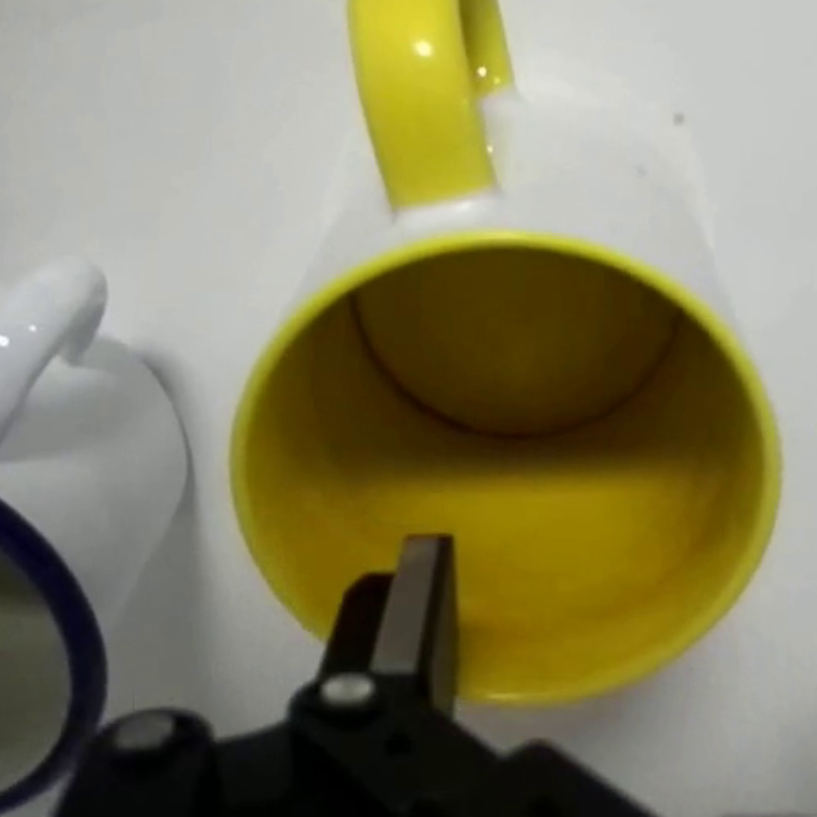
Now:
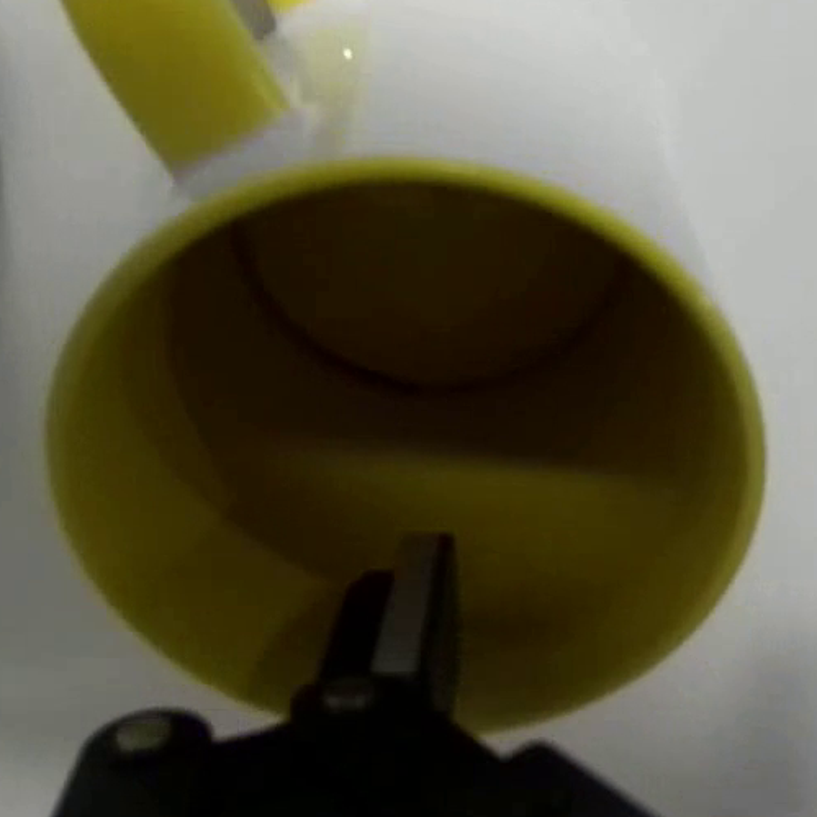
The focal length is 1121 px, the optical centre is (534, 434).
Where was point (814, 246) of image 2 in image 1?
[810, 471]
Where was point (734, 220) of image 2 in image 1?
hidden
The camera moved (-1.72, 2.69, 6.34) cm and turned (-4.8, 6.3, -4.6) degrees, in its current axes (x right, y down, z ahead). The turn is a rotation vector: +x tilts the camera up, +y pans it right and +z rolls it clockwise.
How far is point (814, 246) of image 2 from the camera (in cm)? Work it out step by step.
Same point in image 1: (810, 471)
Lens distortion: small
Corrected for the turn = (810, 471) rotated by (4.8, -6.3, 4.6) degrees = (682, 394)
Parallax in y = 394 − 246 = 148 px
Pixels from centre = 394 − 434 = -40 px
Depth = (focal length × move down − pixels from centre × move ahead) / parallax = (1121 × 2.69 − (-40) × 6.34) / 148 = (3015.49 − (-253.6)) / 148 = 3269.09 / 148 = 22.1 cm
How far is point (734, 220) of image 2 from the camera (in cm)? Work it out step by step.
Same point in image 1: hidden, so can't triangulate
Estimated depth ≈ 21.5 cm
